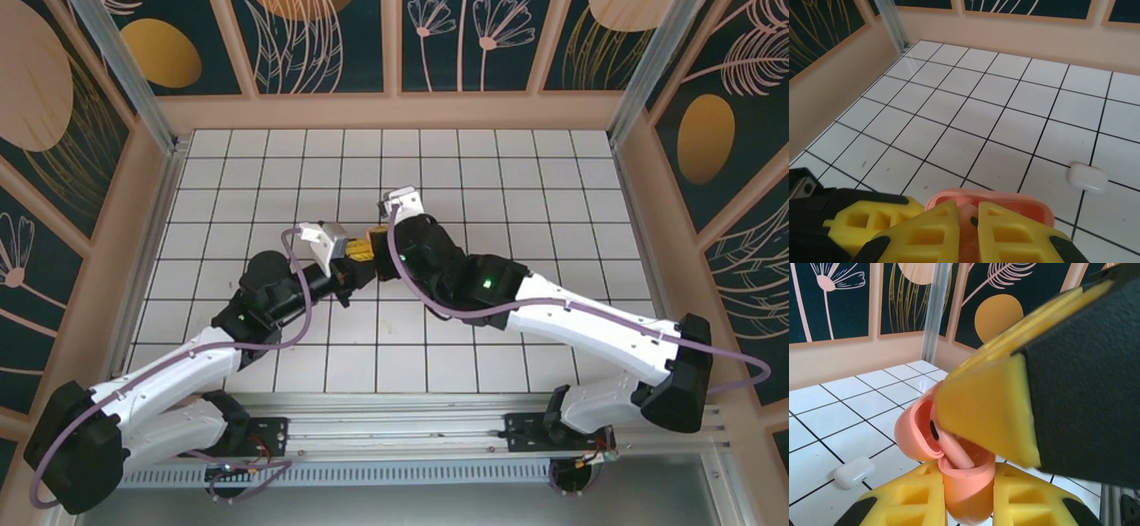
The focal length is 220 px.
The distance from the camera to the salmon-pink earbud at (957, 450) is 79 mm.
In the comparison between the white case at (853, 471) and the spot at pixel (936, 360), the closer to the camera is the white case at (853, 471).
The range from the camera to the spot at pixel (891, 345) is 741 mm.
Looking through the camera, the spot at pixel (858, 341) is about 630 mm away.
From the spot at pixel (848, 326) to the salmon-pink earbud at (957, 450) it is 631 mm.
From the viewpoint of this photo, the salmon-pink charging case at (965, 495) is 74 mm away.
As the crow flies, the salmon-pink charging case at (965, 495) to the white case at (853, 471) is 347 mm.
